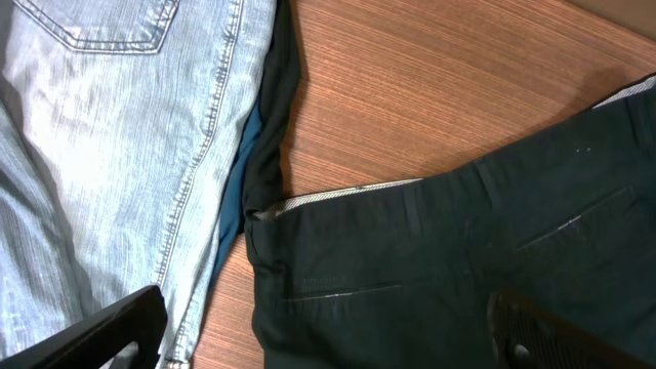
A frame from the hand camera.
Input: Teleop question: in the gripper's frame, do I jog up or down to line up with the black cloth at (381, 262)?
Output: Down
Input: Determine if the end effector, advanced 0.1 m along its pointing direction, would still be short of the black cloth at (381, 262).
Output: Yes
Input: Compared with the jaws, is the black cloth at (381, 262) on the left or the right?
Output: Right
